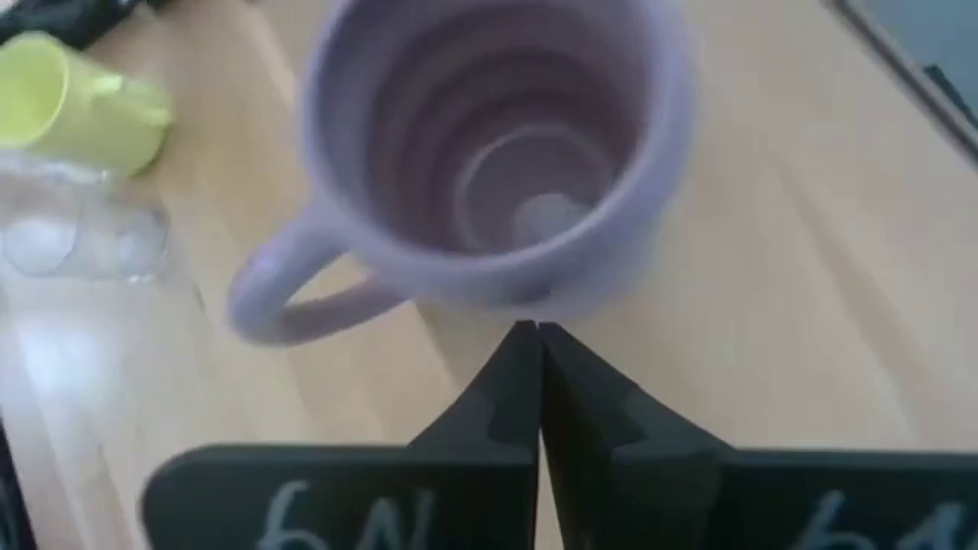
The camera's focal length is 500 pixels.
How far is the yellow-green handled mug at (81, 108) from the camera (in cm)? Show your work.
Actual size ≈ 7.6 cm
Opposite edges: (70, 159), (91, 62)
Size in pixels = √((91 − 70)² + (159 − 62)²) = 99 px
Depth = focal length × actual size / size in pixels = 500 × 7.6 / 99 = 38.4 cm
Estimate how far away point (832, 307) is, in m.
0.30
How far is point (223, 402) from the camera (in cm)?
37.8
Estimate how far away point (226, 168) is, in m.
0.41
